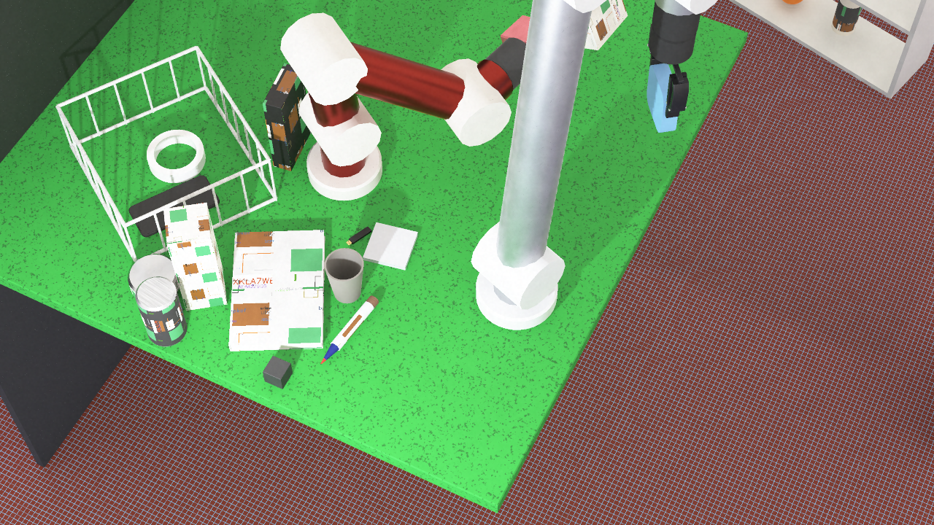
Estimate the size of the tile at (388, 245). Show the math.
Actual span ~ 7.6 cm
Edges: (369, 240), (411, 251)
Apparent span = sqrt((411 - 369)**2 + (251 - 240)**2) = 43 px
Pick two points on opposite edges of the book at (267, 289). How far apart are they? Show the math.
Actual span ~ 15.4 cm
Edges: (232, 289), (323, 291)
Apparent span = sqrt((323 - 232)**2 + (291 - 289)**2) = 91 px
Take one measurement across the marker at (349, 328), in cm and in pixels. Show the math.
Actual span ~ 14.7 cm
Edges: (321, 363), (375, 297)
Apparent span = sqrt((375 - 321)**2 + (363 - 297)**2) = 85 px
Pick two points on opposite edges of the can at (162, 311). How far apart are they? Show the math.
Actual span ~ 6.4 cm
Edges: (141, 317), (180, 306)
Apparent span = sqrt((180 - 141)**2 + (317 - 306)**2) = 41 px
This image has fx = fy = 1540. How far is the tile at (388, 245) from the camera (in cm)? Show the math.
Depth = focal length * actual span / apparent span = 1540 * 7.6 / 43 = 272.2 cm
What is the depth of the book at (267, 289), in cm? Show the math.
Depth = focal length * actual span / apparent span = 1540 * 15.4 / 91 = 260.6 cm
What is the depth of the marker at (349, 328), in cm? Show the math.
Depth = focal length * actual span / apparent span = 1540 * 14.7 / 85 = 266.3 cm
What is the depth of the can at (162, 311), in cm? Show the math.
Depth = focal length * actual span / apparent span = 1540 * 6.4 / 41 = 240.4 cm
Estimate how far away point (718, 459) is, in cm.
341.7
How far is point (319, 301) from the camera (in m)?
2.592
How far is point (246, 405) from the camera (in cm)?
348.9
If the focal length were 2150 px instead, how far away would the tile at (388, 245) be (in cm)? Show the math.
Depth = focal length * actual span / apparent span = 2150 * 7.6 / 43 = 380.0 cm
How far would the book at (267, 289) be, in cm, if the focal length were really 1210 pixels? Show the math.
Depth = focal length * actual span / apparent span = 1210 * 15.4 / 91 = 204.8 cm
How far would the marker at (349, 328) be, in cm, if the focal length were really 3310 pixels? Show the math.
Depth = focal length * actual span / apparent span = 3310 * 14.7 / 85 = 572.4 cm
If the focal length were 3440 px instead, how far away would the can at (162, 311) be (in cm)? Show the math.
Depth = focal length * actual span / apparent span = 3440 * 6.4 / 41 = 537.0 cm
